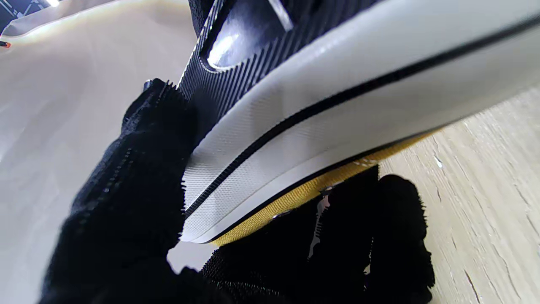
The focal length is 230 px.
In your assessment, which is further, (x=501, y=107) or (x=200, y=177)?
(x=501, y=107)

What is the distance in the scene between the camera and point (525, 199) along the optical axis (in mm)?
120

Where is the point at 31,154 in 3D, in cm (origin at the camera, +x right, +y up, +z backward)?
(-60.3, 1.8, -58.7)

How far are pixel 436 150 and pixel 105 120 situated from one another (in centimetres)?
72.9

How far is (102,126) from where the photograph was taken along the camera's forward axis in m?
0.621

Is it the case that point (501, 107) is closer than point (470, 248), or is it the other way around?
point (501, 107)

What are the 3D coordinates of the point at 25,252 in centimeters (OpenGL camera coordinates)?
(-53.0, -20.2, -50.0)

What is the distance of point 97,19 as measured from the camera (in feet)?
2.424

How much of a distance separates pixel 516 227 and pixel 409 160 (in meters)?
0.098

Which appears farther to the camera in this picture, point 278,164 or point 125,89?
point 125,89

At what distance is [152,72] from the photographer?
2.224 ft

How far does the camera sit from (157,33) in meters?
0.725

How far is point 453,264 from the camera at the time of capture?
183 millimetres

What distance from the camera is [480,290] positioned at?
0.160 m

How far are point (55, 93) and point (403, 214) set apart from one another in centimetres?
88.1

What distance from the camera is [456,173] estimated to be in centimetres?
16.5

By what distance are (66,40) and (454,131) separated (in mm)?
994

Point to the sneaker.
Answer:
[320, 127]
